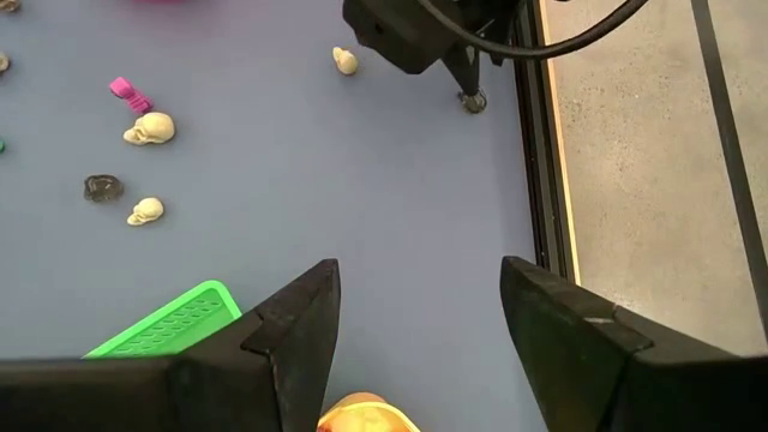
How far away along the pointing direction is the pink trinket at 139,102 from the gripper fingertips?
Roughly 19.0 centimetres
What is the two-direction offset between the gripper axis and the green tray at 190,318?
Left 13.1 centimetres and down 9.2 centimetres
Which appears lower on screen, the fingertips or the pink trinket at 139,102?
The fingertips
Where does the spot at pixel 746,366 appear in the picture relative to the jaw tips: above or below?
Below
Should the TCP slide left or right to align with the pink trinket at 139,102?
Left
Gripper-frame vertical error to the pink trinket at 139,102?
Up 3.2 centimetres
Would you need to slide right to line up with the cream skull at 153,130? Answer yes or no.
No
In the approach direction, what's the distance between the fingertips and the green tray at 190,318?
Roughly 11.1 centimetres
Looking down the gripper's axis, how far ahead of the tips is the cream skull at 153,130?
Roughly 17.8 centimetres
